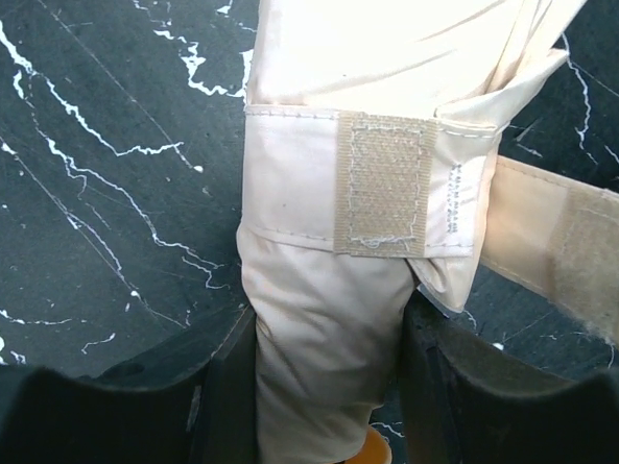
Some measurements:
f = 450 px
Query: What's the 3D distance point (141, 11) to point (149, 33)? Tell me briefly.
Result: Best guess: 0.7 cm.
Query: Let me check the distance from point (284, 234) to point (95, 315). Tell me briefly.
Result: It comes to 9.1 cm.
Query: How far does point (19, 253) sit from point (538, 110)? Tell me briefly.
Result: Somewhere around 17.5 cm.
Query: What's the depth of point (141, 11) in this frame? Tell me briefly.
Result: Point (141, 11) sits about 13.8 cm away.
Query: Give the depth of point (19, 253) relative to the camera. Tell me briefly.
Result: It's 15.3 cm away.
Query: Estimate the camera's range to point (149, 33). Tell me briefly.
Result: Around 13.9 cm.
